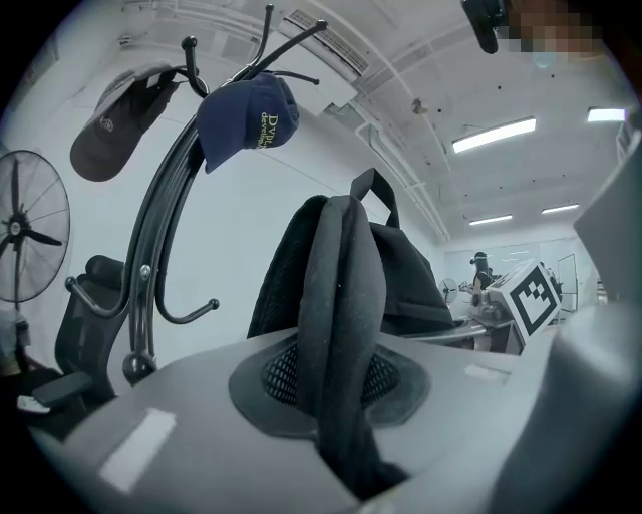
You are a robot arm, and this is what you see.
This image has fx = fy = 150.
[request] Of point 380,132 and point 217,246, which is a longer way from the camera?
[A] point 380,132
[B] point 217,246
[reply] [A] point 380,132
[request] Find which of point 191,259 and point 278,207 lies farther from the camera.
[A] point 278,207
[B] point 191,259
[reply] [A] point 278,207
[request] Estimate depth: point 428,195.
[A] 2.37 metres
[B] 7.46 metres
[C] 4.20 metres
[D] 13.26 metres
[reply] [A] 2.37 metres
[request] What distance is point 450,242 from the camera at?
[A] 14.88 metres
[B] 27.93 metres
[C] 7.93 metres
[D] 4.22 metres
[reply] [D] 4.22 metres
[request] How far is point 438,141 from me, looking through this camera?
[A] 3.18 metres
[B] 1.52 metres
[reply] [B] 1.52 metres
